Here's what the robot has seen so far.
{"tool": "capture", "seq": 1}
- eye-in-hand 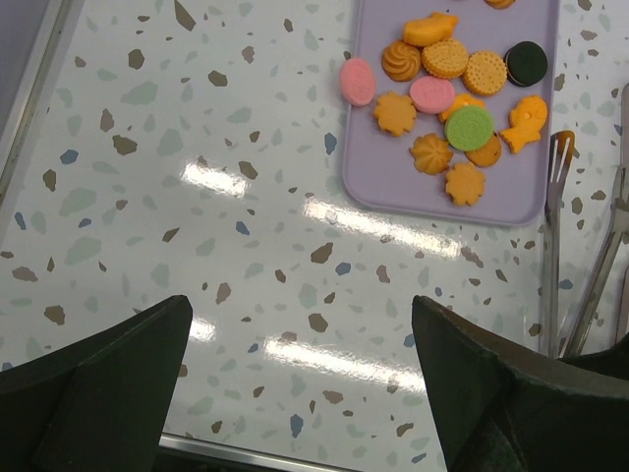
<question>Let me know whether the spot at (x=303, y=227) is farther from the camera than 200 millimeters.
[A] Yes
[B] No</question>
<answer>[A]</answer>
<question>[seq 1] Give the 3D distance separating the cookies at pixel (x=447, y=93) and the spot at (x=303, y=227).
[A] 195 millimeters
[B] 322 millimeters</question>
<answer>[A]</answer>
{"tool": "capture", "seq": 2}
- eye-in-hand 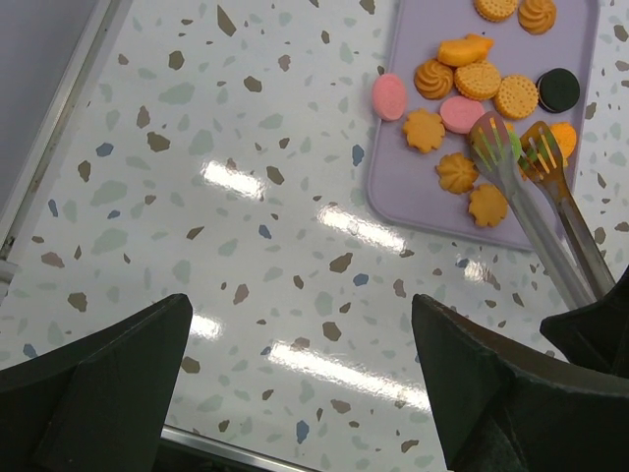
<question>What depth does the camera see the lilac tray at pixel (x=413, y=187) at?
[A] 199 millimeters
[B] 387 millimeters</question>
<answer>[B]</answer>
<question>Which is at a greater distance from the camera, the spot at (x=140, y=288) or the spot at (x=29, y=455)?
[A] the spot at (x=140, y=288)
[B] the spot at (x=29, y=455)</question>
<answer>[A]</answer>
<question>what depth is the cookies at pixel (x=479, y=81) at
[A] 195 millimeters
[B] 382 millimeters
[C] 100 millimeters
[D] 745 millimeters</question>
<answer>[B]</answer>
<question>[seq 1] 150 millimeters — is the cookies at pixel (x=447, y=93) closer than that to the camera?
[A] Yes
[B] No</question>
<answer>[B]</answer>
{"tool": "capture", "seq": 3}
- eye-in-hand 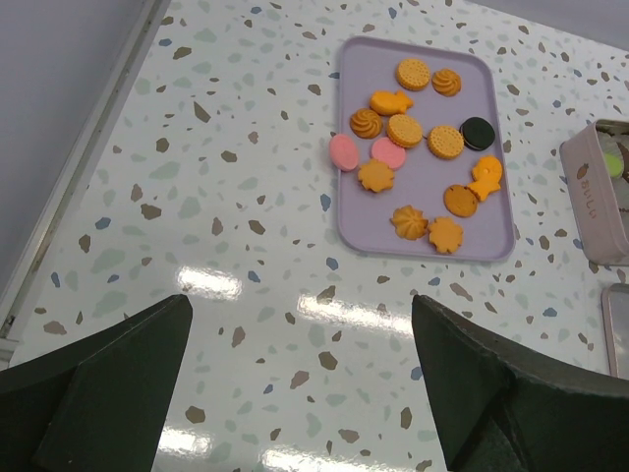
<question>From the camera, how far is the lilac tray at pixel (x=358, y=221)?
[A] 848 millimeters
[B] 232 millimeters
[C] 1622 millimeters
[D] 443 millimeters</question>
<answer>[D]</answer>
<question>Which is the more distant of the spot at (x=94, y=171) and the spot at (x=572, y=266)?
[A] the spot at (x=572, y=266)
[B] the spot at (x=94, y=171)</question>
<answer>[A]</answer>
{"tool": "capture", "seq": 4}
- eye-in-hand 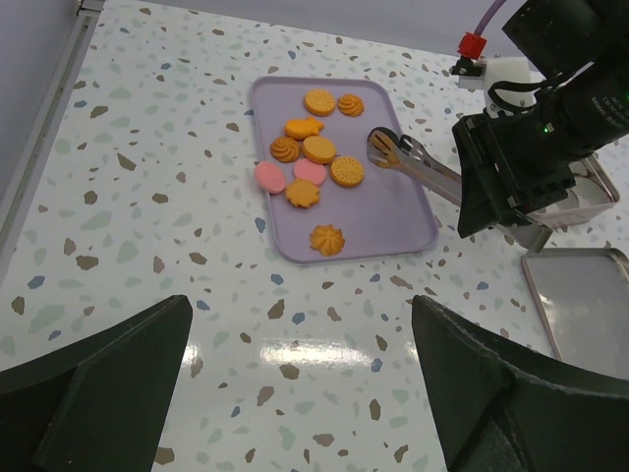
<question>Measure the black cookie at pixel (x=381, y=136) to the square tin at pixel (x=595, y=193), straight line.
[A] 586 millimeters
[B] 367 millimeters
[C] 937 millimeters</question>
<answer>[B]</answer>
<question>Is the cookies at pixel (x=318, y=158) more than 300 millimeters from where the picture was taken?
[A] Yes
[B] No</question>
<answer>[A]</answer>
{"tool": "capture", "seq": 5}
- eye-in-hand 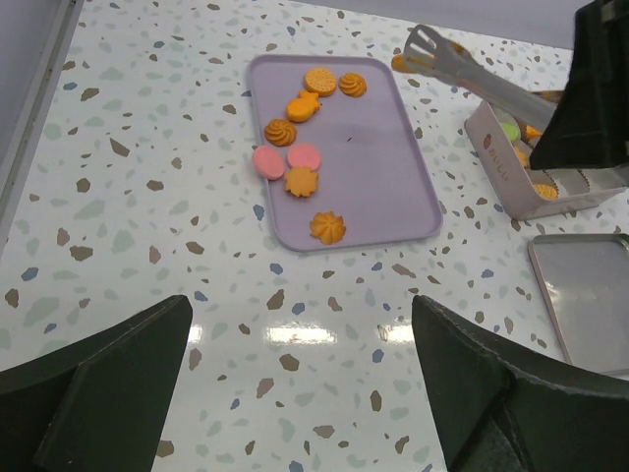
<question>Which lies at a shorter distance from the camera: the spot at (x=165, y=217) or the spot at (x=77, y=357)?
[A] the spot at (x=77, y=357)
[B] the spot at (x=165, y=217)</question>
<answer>[A]</answer>
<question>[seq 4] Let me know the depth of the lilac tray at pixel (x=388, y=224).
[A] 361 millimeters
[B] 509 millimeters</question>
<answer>[B]</answer>
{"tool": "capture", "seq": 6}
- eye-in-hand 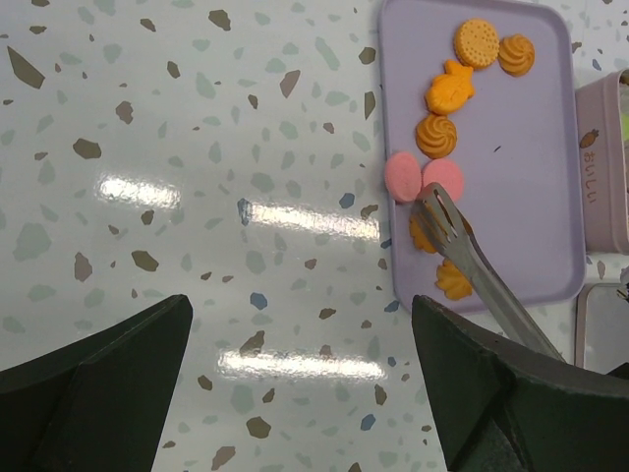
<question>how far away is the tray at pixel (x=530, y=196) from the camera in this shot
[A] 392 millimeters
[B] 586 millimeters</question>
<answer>[A]</answer>
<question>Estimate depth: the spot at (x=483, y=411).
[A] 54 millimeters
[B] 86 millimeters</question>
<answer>[B]</answer>
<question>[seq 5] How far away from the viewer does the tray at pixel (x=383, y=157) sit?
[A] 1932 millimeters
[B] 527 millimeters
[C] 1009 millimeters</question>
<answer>[B]</answer>
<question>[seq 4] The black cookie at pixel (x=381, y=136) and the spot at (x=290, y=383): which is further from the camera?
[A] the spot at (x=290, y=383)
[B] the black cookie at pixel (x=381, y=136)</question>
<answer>[B]</answer>
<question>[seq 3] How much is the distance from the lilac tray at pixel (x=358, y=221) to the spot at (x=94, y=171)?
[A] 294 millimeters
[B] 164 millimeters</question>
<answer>[A]</answer>
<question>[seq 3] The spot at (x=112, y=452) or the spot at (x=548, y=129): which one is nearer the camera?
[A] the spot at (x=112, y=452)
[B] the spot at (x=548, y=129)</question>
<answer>[A]</answer>
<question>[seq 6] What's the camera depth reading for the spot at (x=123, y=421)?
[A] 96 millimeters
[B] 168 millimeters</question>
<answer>[A]</answer>
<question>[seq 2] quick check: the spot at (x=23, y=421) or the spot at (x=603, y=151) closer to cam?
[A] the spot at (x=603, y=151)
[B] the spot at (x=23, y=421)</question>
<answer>[B]</answer>
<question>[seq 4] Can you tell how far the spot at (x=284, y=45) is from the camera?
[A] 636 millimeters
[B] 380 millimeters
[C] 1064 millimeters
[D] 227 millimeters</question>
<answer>[A]</answer>
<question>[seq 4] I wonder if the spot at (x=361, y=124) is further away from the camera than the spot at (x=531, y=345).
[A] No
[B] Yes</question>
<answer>[B]</answer>
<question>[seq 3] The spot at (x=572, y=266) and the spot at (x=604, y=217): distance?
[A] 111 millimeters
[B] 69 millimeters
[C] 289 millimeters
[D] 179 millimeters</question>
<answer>[B]</answer>
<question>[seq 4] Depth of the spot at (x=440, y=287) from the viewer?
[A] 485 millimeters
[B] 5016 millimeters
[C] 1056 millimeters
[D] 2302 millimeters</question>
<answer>[A]</answer>
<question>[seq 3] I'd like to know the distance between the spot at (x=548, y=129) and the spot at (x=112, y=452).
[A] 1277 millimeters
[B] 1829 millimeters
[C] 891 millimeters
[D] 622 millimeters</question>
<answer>[D]</answer>
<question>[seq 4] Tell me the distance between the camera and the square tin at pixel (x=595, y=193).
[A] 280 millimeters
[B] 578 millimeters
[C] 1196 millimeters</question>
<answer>[B]</answer>
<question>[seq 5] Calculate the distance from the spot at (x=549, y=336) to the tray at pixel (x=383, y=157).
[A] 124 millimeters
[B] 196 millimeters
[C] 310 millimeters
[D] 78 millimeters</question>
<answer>[C]</answer>
